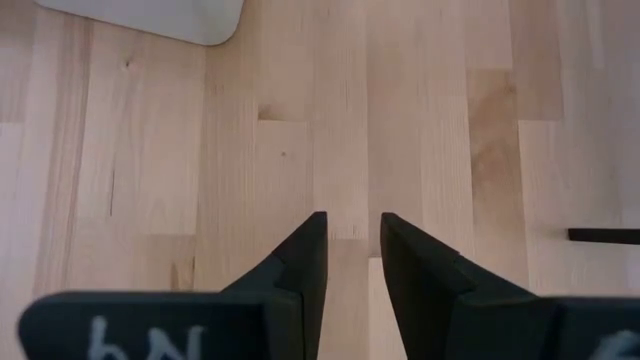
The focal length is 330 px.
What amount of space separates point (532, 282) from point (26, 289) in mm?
403

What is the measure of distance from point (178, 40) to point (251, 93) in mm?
77

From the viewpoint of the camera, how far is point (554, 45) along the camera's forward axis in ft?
1.006

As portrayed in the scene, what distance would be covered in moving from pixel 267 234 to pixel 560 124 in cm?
28.3

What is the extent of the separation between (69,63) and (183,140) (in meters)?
0.114

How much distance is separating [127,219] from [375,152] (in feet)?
0.678

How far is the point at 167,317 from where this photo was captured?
3.7cm

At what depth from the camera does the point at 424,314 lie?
74mm

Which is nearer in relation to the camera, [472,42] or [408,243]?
[408,243]

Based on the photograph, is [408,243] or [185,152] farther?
[185,152]

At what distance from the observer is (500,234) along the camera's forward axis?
279 mm

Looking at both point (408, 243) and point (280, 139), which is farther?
point (280, 139)

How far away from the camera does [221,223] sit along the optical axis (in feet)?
0.849

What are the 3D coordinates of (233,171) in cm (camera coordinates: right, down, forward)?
(-7.0, -0.8, 26.5)

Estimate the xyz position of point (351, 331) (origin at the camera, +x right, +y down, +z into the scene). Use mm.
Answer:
(26, 119, 258)

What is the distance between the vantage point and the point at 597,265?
28.3 cm

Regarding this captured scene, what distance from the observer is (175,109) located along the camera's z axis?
26.7 centimetres

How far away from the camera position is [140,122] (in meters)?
0.263

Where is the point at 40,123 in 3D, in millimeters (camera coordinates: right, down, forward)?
(-222, -46, 256)

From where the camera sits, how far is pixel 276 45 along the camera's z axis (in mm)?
282

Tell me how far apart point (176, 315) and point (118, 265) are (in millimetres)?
257
